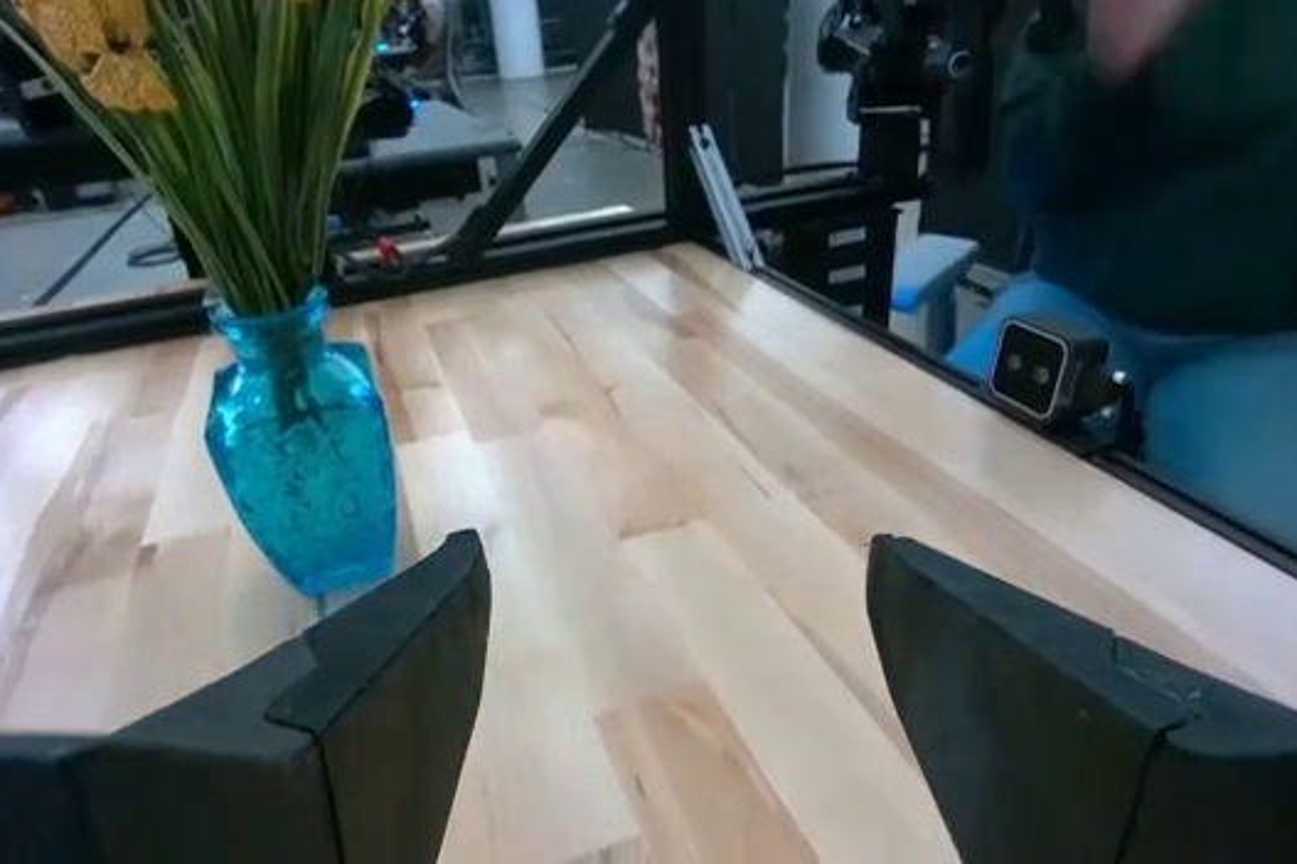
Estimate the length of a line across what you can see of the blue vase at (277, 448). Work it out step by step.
Actual size ≈ 6.8 cm
Edge pixels: (213, 459), (388, 430)
Size in the image = √((388 - 213)² + (459 - 430)²) = 177 px
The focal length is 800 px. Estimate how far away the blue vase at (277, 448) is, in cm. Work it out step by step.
Depth = focal length × actual size / size in the image = 800 × 6.8 / 177 = 30.7 cm
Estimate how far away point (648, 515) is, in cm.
38.7
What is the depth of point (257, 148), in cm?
26.5
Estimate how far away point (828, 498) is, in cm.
38.6
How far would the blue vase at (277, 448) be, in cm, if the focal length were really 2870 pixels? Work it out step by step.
Depth = focal length × actual size / size in the image = 2870 × 6.8 / 177 = 110.3 cm
